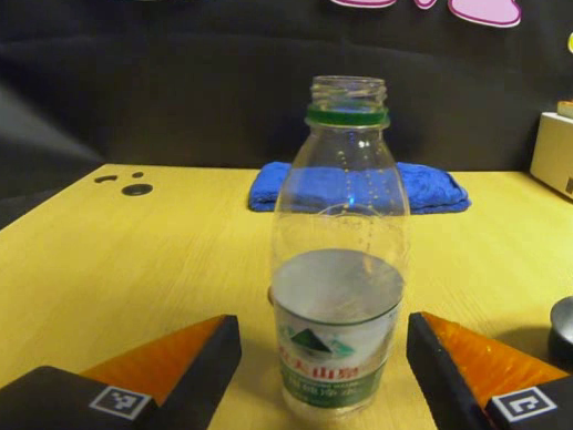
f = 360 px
Operator: Estimate how far from the lens point 61,274 is.
Robot: Somewhere near 13.3 inches.
Operator: what depth is the bottle at 338,253 at
Robot: Around 5.3 inches.
Operator: How far away does point 282,128 sit from the point where this was shot?
Robot: 22.5 inches from the camera.
Operator: Using depth, how far is the bottle at 338,253 from point 253,337?
Robot: My estimate is 7.5 inches.
